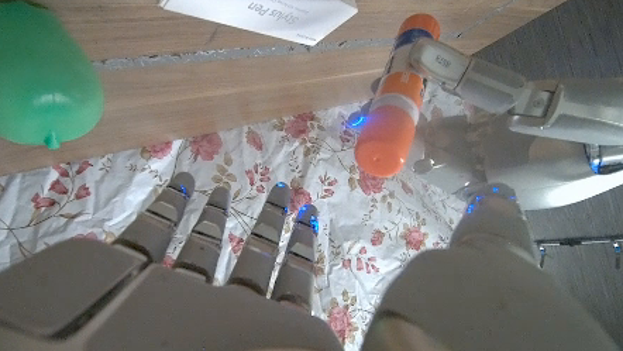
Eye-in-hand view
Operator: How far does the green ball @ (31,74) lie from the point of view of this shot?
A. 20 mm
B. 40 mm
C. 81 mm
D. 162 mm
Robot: D.
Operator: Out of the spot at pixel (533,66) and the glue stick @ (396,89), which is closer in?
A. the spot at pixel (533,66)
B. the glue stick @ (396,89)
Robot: B.
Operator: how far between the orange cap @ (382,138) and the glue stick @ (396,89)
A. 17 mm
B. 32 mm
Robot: B.
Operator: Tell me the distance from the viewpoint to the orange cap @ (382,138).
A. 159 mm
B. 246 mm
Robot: A.
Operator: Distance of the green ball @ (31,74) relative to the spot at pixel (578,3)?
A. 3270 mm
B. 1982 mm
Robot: B.
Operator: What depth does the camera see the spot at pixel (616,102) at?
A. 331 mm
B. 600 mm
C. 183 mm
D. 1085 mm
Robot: C.
